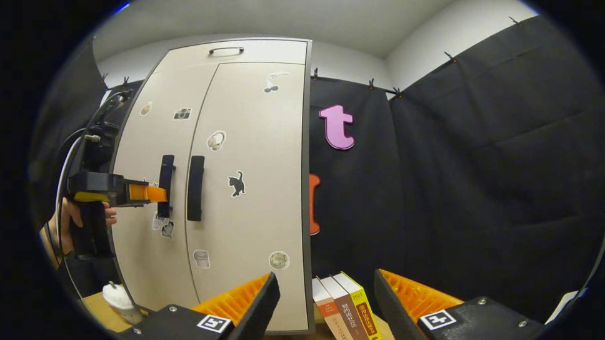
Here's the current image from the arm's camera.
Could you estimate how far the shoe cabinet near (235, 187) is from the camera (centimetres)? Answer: 39.2 centimetres
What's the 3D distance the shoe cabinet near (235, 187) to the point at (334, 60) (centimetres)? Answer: 185.6 centimetres
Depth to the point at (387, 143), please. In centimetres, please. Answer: 99.0 centimetres
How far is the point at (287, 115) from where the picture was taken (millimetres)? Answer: 452 millimetres
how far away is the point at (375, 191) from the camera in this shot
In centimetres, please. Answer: 91.6 centimetres
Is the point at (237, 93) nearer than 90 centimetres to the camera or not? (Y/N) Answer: Y
